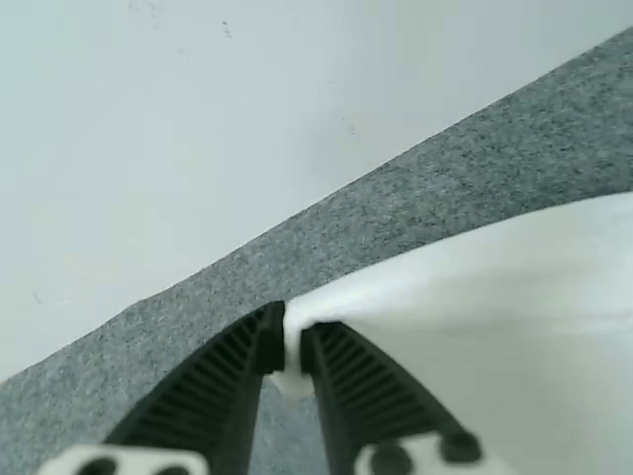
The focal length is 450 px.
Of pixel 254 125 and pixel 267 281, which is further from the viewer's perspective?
pixel 267 281

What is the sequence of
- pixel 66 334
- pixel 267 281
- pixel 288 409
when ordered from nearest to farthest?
pixel 288 409 → pixel 267 281 → pixel 66 334

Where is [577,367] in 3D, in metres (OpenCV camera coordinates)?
(0.085, 0.042, 0.146)

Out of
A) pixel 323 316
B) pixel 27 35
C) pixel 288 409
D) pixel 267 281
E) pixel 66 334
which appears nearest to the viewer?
pixel 323 316

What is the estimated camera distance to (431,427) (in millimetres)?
82

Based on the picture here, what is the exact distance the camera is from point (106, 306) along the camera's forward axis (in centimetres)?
31.3

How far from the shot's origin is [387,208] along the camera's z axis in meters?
0.27

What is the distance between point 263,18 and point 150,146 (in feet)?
0.29

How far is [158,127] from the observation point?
231mm

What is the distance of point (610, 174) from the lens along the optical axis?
0.23m

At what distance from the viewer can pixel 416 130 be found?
0.28 metres

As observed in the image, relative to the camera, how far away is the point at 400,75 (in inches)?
9.76

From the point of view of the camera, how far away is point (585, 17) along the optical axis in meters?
0.25

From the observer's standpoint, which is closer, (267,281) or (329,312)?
(329,312)

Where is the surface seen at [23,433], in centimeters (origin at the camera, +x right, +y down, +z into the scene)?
(-20.1, 13.4, 30.6)

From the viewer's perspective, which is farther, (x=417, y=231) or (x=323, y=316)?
(x=417, y=231)

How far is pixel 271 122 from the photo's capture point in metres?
0.25

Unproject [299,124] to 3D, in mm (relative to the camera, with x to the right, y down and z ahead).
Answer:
(-9, -65, 252)

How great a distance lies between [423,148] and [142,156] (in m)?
0.17

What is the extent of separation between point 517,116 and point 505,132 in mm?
13

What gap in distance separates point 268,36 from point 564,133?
0.17 meters

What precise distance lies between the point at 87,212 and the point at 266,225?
10.7 cm

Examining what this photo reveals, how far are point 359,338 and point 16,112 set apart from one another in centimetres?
19.4
